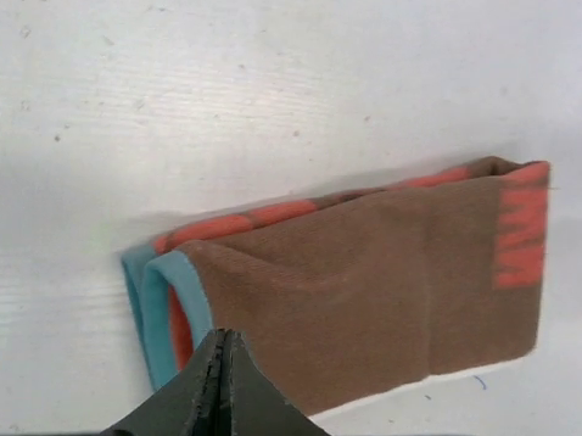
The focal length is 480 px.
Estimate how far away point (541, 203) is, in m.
0.27
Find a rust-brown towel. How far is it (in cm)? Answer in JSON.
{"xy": [361, 292], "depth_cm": 25.4}
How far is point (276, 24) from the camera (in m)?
0.24
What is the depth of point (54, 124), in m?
0.21
